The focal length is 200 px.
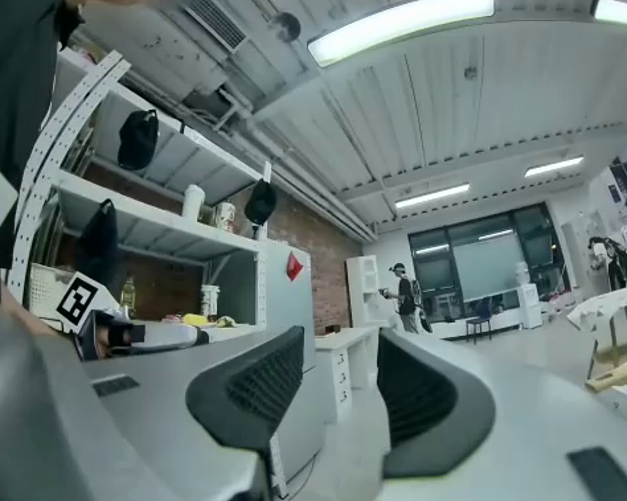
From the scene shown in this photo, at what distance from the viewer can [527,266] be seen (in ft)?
8.779

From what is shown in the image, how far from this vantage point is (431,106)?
1.592m

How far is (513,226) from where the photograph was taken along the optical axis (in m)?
3.139

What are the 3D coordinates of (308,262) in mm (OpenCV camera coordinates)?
(-38, 96, 1601)

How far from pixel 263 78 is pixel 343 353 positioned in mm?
2731

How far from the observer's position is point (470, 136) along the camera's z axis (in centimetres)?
191.2

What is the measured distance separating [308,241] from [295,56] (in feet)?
7.479

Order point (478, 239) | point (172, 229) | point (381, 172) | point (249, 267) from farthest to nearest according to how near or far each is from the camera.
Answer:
point (478, 239) > point (381, 172) > point (249, 267) > point (172, 229)

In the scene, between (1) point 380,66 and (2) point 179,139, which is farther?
(1) point 380,66

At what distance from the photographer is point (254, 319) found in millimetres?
1058

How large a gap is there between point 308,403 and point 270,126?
2.607 meters

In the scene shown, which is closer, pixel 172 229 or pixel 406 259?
pixel 172 229

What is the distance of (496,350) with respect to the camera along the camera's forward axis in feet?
7.033

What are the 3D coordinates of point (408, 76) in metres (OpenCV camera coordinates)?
(0.829, -1.626, 1.314)

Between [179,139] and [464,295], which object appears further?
[464,295]

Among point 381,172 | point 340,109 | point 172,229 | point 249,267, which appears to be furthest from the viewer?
point 381,172

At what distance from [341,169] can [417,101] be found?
1426 millimetres

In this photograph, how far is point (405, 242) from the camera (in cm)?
447.1

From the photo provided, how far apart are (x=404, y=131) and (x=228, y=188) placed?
207.4 cm

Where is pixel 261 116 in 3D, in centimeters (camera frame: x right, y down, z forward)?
(-52.2, -123.1, 162.6)

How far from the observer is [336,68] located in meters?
1.173

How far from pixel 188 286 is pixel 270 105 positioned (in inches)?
63.74

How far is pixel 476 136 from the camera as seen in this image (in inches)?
74.20
